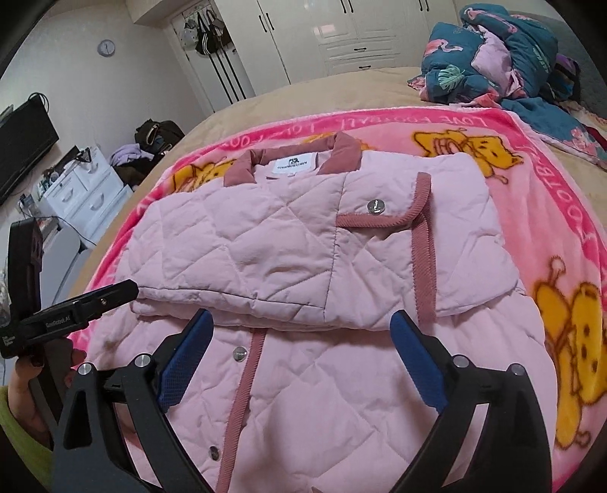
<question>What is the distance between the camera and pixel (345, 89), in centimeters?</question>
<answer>82.9 centimetres</answer>
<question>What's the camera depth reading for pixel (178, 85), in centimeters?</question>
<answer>215.8 centimetres</answer>
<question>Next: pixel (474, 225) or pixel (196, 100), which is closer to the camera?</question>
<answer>pixel (474, 225)</answer>
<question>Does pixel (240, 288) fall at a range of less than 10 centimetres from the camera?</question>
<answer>no</answer>
